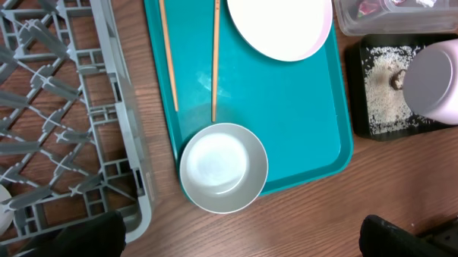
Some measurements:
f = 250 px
With columns numbered from the right edge, is the column shift that would bring the grey dish rack at [39, 25] to the centre positive or negative? Answer: Negative
If a hand at the photo's centre retreats from the black tray at [357, 54], does it go right or left? Answer: Left
